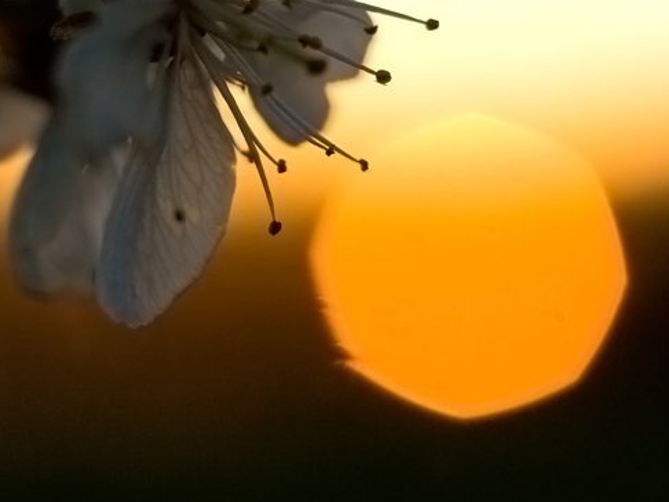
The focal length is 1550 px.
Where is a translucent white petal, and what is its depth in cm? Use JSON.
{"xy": [169, 205], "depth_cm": 7.3}
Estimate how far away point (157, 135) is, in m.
0.072
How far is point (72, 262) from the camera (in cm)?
7.7
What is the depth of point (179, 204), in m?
0.073
